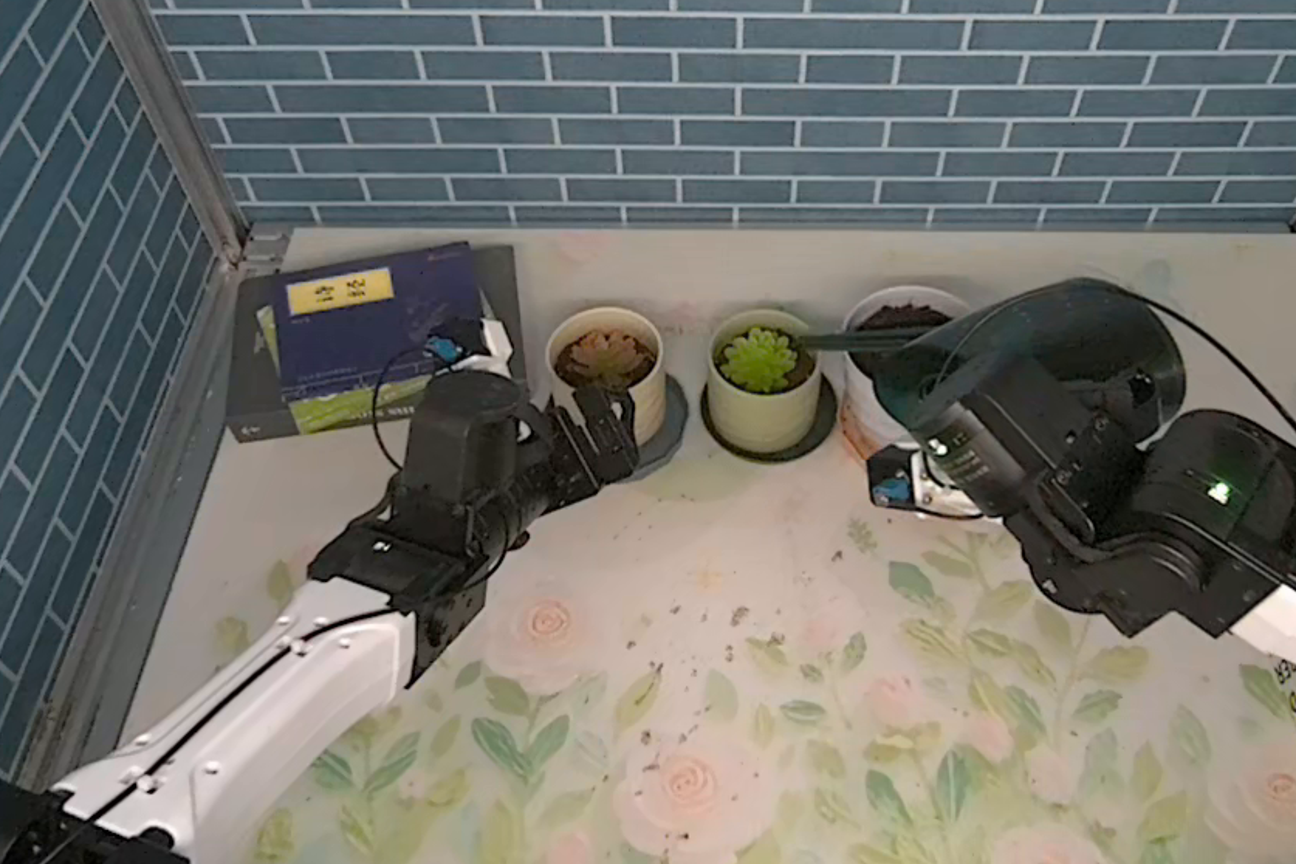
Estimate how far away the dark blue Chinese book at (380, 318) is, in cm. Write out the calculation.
Edge pixels: (279, 337), (480, 300)
True size ≈ 18.2 cm
Size in the image = sqrt((480 - 279)^2 + (337 - 300)^2) = 204 px
Focal length ≈ 1140 px
Depth = focal length * true size / size in the image = 1140 * 18.2 / 204 = 101.7 cm
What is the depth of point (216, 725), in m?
0.492
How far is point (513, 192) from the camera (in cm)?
123.7
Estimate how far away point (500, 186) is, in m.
1.230
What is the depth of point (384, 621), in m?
0.576
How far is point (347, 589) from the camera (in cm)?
59.5
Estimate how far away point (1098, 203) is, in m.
1.258
